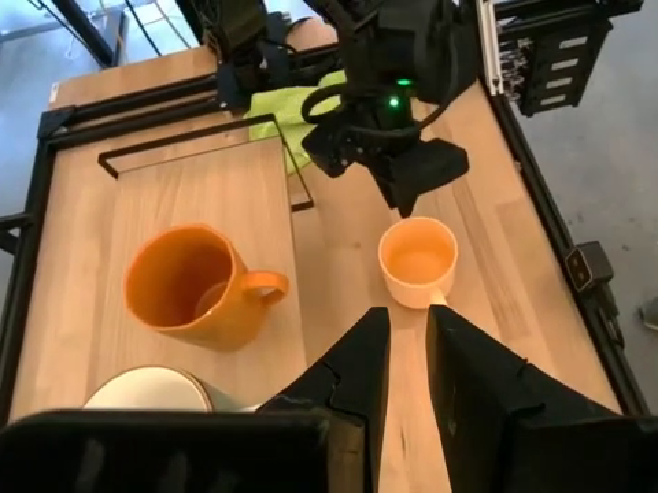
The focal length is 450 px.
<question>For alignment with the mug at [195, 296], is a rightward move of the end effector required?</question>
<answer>no</answer>
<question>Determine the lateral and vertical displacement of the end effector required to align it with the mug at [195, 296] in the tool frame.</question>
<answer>left 17.1 cm and down 12.3 cm</answer>
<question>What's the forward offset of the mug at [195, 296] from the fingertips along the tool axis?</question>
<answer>27.2 cm</answer>
